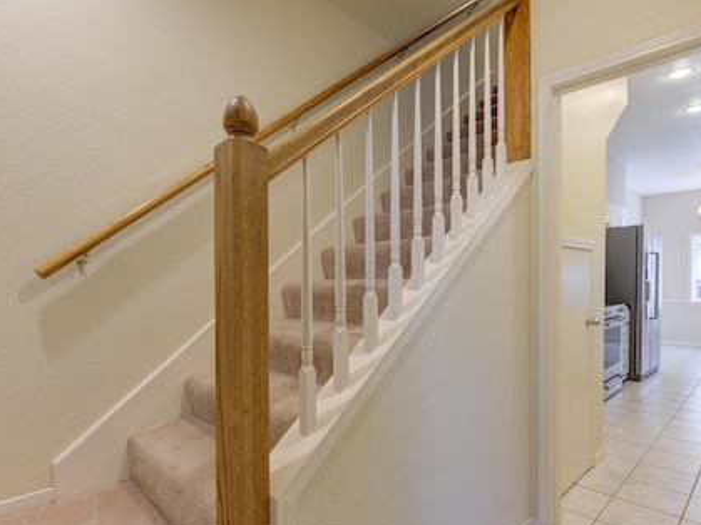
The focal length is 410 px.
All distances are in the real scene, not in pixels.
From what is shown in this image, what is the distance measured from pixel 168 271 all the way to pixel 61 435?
2.60 feet

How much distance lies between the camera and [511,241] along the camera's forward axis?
185cm

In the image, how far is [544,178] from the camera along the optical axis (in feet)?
6.30

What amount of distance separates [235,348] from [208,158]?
1426mm

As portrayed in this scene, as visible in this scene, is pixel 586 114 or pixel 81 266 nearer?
pixel 81 266

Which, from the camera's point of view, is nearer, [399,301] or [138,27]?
[399,301]

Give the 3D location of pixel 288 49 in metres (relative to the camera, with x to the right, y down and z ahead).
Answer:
(-0.35, -1.22, 2.47)

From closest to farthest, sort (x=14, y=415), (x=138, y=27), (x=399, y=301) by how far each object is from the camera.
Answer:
(x=399, y=301) < (x=14, y=415) < (x=138, y=27)

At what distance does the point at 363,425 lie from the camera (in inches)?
46.8

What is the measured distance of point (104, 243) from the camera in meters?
1.82

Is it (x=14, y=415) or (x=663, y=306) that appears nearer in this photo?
(x=14, y=415)

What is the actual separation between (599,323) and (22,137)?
3.12 meters

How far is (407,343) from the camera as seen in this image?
4.36 feet

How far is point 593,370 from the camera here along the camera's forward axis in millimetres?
2512

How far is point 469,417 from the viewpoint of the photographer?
1581 mm

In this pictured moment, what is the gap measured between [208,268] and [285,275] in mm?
440

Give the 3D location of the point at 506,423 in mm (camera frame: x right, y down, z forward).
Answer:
(713, 740, 1788)

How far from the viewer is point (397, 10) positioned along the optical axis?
295 centimetres

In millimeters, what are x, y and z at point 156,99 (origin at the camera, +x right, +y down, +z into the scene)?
(-884, -739, 1977)

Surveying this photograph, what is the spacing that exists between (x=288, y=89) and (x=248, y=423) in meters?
2.06

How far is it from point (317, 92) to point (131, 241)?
56.1 inches

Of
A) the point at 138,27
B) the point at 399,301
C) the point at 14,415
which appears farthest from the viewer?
the point at 138,27

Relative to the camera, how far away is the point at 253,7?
2.32 meters
